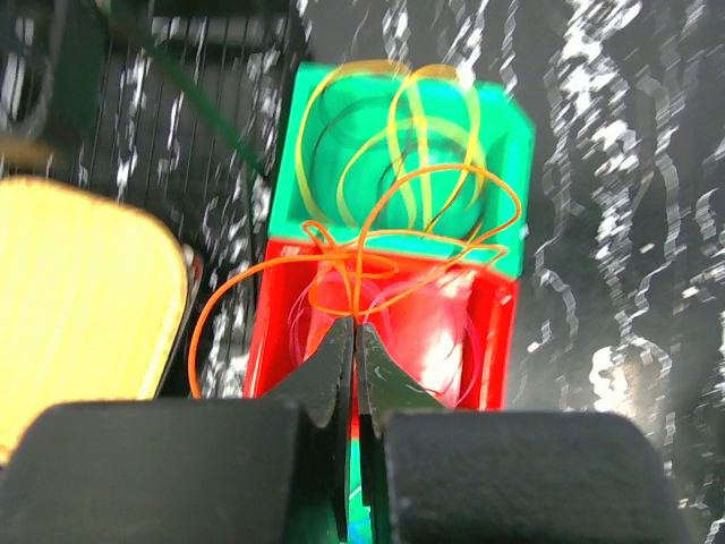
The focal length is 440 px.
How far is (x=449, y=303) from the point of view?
35.8cm

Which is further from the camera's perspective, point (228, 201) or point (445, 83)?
point (228, 201)

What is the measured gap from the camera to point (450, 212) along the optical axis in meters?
0.367

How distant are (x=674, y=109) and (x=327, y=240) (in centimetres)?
32.4

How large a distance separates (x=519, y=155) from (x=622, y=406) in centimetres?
21.5

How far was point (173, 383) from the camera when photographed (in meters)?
0.361

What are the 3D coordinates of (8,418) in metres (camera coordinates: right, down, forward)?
(-0.258, 0.103, 0.317)

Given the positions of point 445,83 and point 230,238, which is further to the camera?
point 230,238

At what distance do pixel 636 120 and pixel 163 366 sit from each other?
42.7cm

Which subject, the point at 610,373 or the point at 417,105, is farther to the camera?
the point at 610,373

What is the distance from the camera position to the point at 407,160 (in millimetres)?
363

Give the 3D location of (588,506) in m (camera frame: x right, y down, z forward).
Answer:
(0.015, 0.016, 0.030)

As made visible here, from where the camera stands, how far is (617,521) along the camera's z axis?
0.029 meters

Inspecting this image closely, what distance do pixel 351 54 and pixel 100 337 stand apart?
0.311 metres

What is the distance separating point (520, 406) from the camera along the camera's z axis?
35.1cm

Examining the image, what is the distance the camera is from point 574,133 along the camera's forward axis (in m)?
0.374

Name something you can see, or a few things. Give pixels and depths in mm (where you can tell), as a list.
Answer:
- red bin (499, 341): 320 mm
- orange cable (195, 333)

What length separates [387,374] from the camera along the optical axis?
0.316 feet
